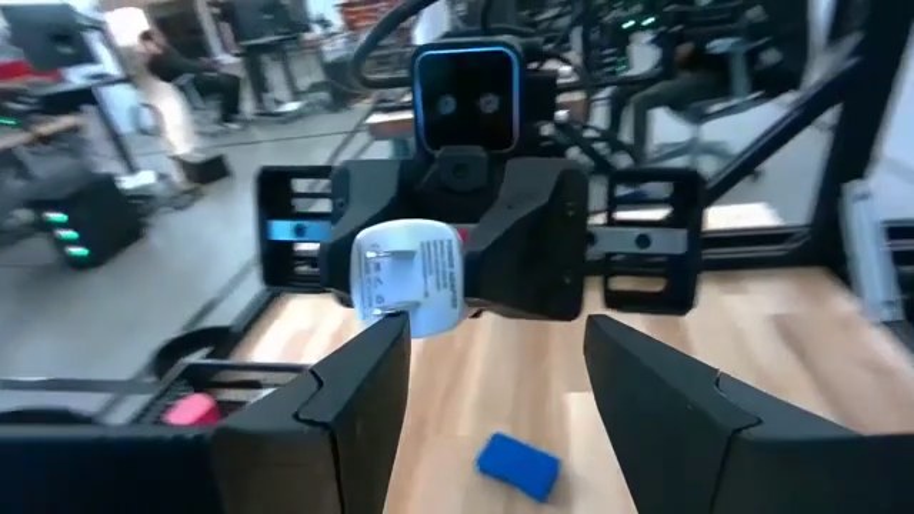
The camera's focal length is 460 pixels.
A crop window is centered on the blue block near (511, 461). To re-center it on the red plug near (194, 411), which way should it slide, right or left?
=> left
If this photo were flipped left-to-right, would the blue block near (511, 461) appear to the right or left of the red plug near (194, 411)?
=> left
